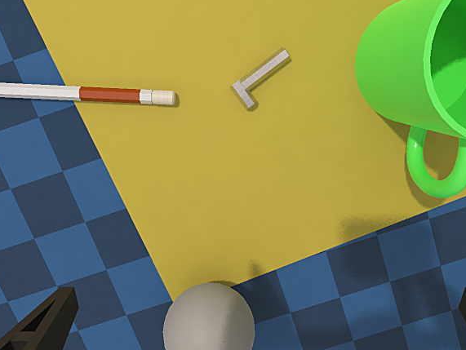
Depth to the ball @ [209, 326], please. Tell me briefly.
Somewhere near 9.9 in.
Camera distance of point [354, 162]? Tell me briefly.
Its depth is about 11.2 in.
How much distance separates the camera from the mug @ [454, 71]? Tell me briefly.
The camera is 10.5 in from the mug @ [454, 71].
